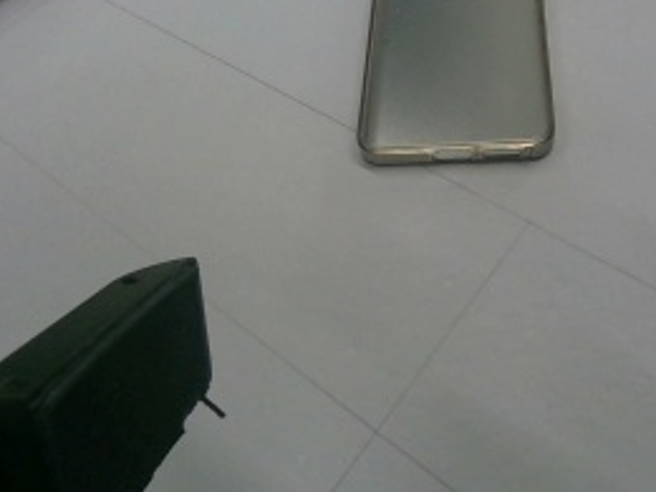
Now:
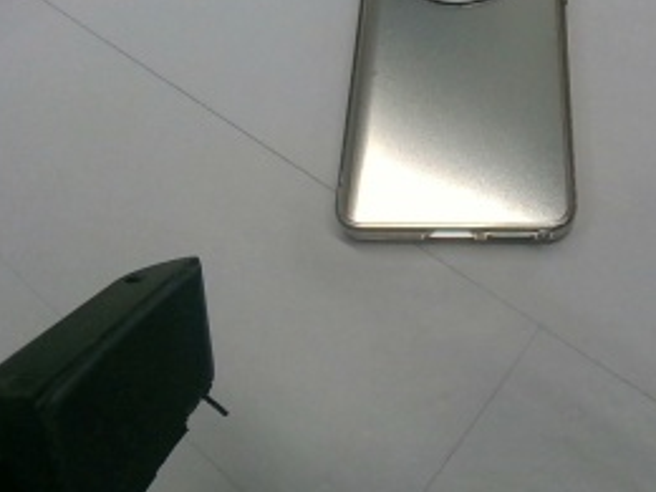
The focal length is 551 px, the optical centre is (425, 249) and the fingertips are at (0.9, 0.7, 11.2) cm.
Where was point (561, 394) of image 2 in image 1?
[547, 273]
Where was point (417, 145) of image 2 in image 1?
[422, 92]
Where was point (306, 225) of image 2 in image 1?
[332, 157]
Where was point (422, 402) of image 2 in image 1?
[431, 283]
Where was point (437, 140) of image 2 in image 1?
[438, 88]
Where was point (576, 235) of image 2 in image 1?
[556, 154]
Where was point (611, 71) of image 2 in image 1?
[581, 31]
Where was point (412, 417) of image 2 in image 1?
[423, 295]
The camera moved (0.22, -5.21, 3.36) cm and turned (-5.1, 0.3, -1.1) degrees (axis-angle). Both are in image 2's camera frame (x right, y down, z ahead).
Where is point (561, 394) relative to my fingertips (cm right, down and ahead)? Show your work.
Match in image 1: (547, 273)
Lens distortion: small
Corrected for the turn = (547, 273) rotated by (5.1, -0.3, 1.1) degrees = (544, 226)
Shift in y = 226 - 394 = -168 px
Pixels from centre = 226 - 249 = -23 px
Depth = (focal length * move down - pixels from centre * move ahead) / shift = (551 * (-5.21) - (-23) * 3.36) / (-168) = (-2870.71 - (-77.28)) / (-168) = -2793.43 / (-168) = 16.6 cm
Right of the camera = (x - centre x) * depth / focal length = (561 - 425) * 16.6 / 551 = 4.1 cm
Down from the camera = (y - centre y) * depth / focal length = (394 - 249) * 16.6 / 551 = 4.4 cm
From the fingertips = (right, down, depth) - fingertips = (4.1, 4.4, 16.6) - (0.9, 0.7, 11.2) = (3.2, 3.7, 5.4) cm
Between the fingers? no
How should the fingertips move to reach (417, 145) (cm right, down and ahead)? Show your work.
Match in image 1: (422, 92)
Lens distortion: small
Corrected for the turn = (422, 92) rotated by (5.1, -0.3, 1.1) degrees = (423, 37)
Shift in y = 37 - 145 = -108 px
Pixels from centre = 37 - 249 = -212 px
Depth = (focal length * move down - pixels from centre * move ahead) / shift = (551 * (-5.21) - (-212) * 3.36) / (-108) = (-2870.71 - (-712.32)) / (-108) = -2158.39 / (-108) = 20.0 cm
Right of the camera = (x - centre x) * depth / focal length = (417 - 425) * 20.0 / 551 = -0.3 cm
Down from the camera = (y - centre y) * depth / focal length = (145 - 249) * 20.0 / 551 = -3.8 cm
From the fingertips = (right, down, depth) - fingertips = (-0.3, -3.8, 20.0) - (0.9, 0.7, 11.2) = (-1.2, -4.5, 8.8) cm
Between the fingers? no
